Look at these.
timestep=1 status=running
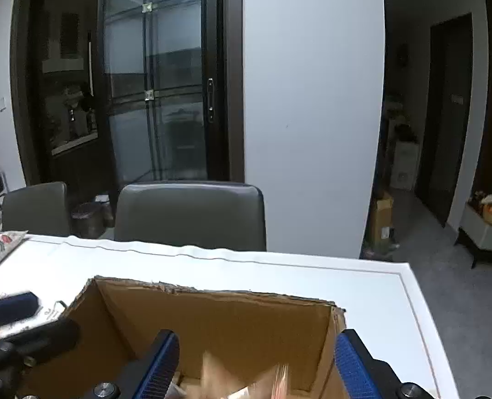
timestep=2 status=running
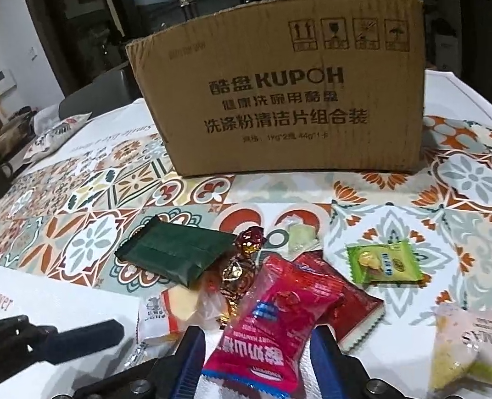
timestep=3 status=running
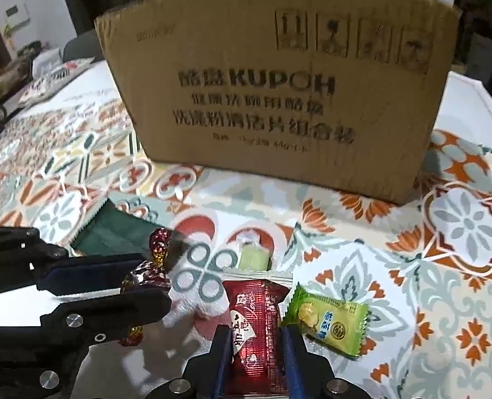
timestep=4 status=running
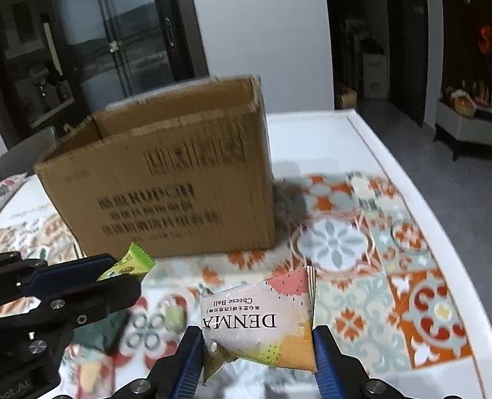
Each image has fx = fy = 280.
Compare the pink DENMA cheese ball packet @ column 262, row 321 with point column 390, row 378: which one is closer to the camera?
Looks like the pink DENMA cheese ball packet @ column 262, row 321.
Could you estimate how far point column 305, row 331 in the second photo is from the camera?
Estimated at 0.12 meters.
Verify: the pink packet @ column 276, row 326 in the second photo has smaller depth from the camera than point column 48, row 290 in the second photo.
Yep.
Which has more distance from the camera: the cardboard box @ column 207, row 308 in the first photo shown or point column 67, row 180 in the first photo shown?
It would be point column 67, row 180 in the first photo shown.
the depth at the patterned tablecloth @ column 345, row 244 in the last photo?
It's roughly 0.28 meters from the lens.
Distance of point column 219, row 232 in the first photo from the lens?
Approximately 0.61 meters.
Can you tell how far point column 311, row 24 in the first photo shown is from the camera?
Depth: 1.01 meters.
